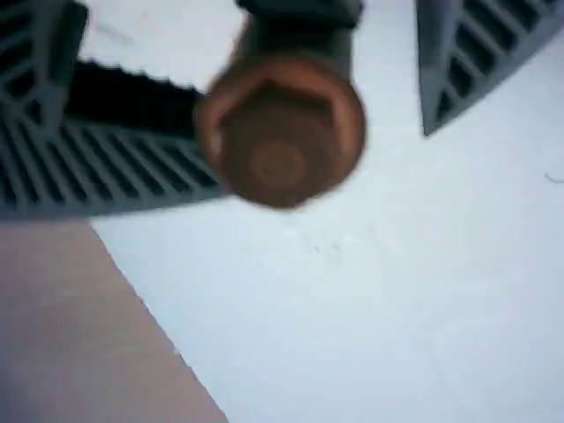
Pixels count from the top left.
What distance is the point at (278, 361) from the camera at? 252 mm
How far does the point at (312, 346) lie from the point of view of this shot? 265 mm
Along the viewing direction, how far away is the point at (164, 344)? 239 mm
